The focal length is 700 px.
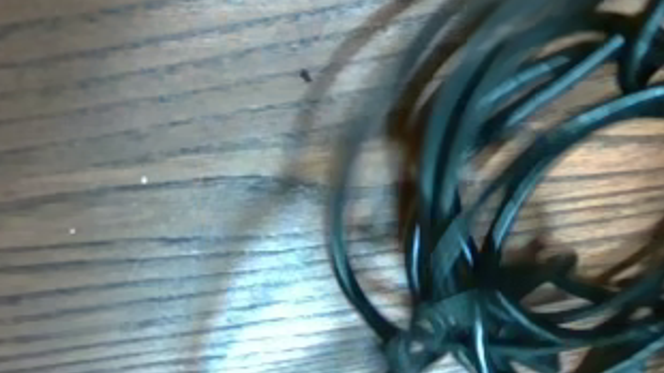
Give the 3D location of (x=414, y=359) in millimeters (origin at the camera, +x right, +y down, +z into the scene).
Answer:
(24, 50, 199)

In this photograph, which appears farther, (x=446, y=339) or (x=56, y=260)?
(x=446, y=339)

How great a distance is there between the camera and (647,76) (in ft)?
0.55

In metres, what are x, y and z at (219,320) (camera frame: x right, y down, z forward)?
(-0.027, 0.034, 0.183)

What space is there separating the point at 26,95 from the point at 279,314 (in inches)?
2.98

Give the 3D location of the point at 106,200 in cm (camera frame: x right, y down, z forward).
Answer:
(-4.8, 0.3, 16.5)

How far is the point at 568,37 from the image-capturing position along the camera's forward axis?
6.47 inches

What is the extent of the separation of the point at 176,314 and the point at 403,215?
61 mm

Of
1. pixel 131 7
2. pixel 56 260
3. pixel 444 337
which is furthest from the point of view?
pixel 444 337

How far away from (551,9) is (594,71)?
0.065ft

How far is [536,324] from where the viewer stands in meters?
0.19

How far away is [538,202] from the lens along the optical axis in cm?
18.3

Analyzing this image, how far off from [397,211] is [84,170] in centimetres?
7.1

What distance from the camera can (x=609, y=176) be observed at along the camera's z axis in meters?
0.18

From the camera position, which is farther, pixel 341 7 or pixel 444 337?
pixel 444 337

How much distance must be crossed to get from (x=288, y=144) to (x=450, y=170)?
0.128ft

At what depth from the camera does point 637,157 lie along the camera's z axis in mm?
182

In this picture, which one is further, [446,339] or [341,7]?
[446,339]

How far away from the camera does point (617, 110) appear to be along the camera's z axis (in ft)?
0.56

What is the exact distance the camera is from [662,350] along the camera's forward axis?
0.697ft

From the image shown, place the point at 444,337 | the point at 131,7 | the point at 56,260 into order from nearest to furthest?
the point at 131,7, the point at 56,260, the point at 444,337

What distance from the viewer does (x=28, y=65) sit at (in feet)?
0.49

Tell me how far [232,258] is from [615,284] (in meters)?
0.11
